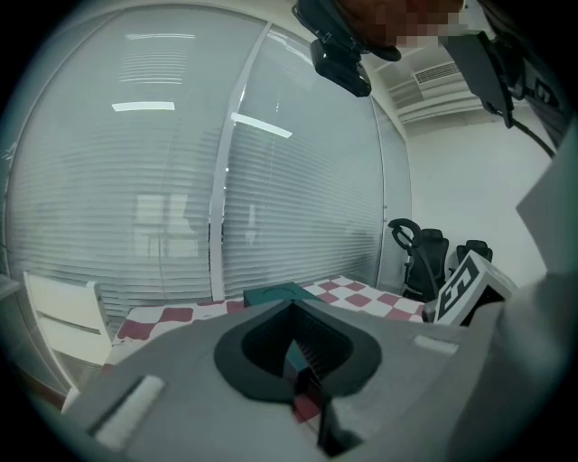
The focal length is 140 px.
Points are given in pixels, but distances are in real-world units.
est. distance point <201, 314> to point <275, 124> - 631 millimeters
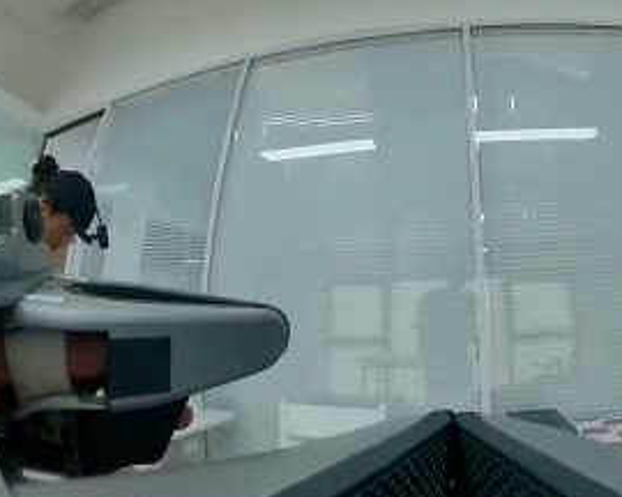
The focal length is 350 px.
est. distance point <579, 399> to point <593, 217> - 609 millimeters
